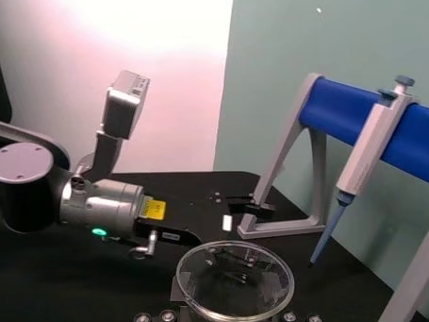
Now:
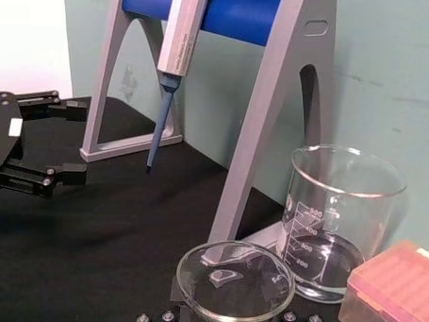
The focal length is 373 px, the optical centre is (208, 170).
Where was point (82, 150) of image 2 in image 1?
[240, 228]
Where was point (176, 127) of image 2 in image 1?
[321, 218]
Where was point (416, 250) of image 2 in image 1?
out of view
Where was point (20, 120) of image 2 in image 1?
[229, 217]
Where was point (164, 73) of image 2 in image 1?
[342, 191]
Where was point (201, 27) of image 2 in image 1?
[380, 158]
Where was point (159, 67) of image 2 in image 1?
[338, 185]
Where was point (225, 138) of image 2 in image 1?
[372, 240]
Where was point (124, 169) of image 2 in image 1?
[275, 252]
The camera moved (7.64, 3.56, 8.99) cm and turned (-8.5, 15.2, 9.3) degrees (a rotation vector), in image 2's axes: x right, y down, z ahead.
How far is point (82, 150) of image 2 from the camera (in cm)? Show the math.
Match in image 1: (240, 228)
Lens distortion: small
With the camera's turn undone = (240, 228) rotated by (8.5, -15.2, -9.3) degrees = (145, 175)
Parallax in x = 145 − 82 = 63 px
Pixels from centre = 145 − 208 = -63 px
Depth = (focal length × move right − pixels from centre × move ahead) ÷ parallax = (373 × 7.64 − (-63) × 8.99) ÷ 63 = (2849.72 − (-566.37)) ÷ 63 = 3416.09 ÷ 63 = 54.2 cm
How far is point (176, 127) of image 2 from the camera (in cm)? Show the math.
Match in image 1: (321, 218)
Lens distortion: small
With the camera's turn undone = (321, 218) rotated by (8.5, -15.2, -9.3) degrees = (220, 151)
Parallax in x = 220 − 176 = 44 px
Pixels from centre = 220 − 208 = 12 px
Depth = (focal length × move right − pixels from centre × move ahead) ÷ parallax = (373 × 7.64 − 12 × 8.99) ÷ 44 = (2849.72 − 107.88) ÷ 44 = 2741.84 ÷ 44 = 62.3 cm
